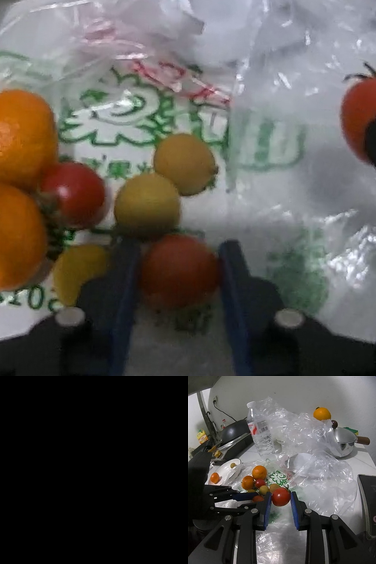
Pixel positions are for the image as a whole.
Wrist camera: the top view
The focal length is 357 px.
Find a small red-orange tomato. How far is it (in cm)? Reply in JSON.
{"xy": [179, 270], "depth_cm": 11.0}
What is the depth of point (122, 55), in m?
0.161
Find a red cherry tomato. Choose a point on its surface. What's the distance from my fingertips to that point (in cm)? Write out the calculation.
Where the fingertips would meet: at (175, 255), depth: about 13.1 cm
Red cherry tomato: at (75, 194), depth: about 13.0 cm
Ahead = object depth - fingertip depth = 13.0 - 13.1 = -0.1 cm
Right of the fingertips: about -3.8 cm
Down from the fingertips: about -2.3 cm
Total distance = sqrt(ahead^2 + right^2 + down^2) = sqrt((-0.1)^2 + (-3.8)^2 + (-2.3)^2) = 4.4 cm
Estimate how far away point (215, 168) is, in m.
0.152
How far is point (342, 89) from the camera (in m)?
0.174
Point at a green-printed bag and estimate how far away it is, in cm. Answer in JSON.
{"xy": [121, 125], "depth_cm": 17.8}
